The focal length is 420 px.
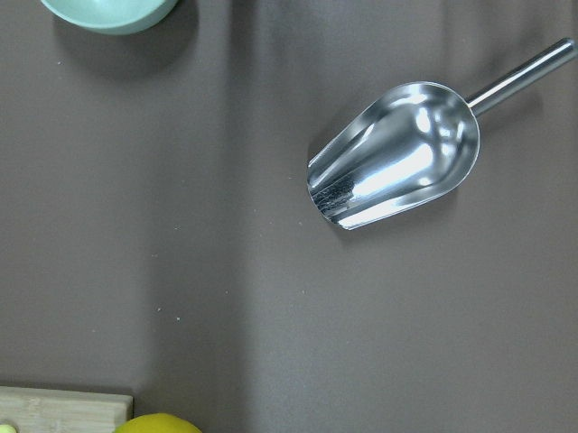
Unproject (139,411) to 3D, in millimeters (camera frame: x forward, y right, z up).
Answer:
(383, -138, -181)

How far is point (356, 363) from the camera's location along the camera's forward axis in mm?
380

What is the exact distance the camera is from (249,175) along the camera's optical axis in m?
0.383

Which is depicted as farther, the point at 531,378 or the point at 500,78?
the point at 531,378

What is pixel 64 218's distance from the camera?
1.266 feet

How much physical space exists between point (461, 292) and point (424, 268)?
0.039m

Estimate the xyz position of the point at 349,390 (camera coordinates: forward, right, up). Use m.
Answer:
(0.380, 0.054, -0.159)

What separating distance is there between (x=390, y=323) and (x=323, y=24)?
28.0 centimetres

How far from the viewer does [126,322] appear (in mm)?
384

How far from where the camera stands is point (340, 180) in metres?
0.365

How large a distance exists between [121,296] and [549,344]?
15.45 inches

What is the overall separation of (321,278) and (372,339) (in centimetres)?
7.2

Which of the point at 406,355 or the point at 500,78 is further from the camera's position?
the point at 406,355

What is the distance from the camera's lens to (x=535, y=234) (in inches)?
14.88

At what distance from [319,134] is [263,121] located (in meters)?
0.053

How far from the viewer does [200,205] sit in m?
0.384

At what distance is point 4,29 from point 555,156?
52.2 centimetres

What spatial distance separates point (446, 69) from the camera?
380mm

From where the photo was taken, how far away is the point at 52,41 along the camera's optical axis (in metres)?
0.387

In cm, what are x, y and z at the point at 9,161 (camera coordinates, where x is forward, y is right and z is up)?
(38.7, -26.1, 5.0)
